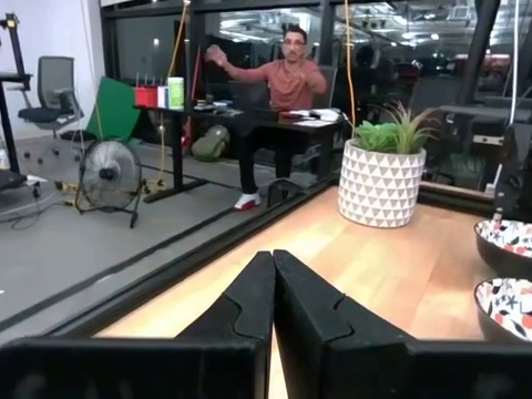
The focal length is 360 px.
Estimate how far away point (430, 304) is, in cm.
40.9
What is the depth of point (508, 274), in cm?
43.2
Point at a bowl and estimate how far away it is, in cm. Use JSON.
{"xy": [531, 311], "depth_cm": 35.0}
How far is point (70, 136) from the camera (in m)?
3.797
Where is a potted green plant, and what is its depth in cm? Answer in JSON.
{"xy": [384, 151], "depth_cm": 58.9}
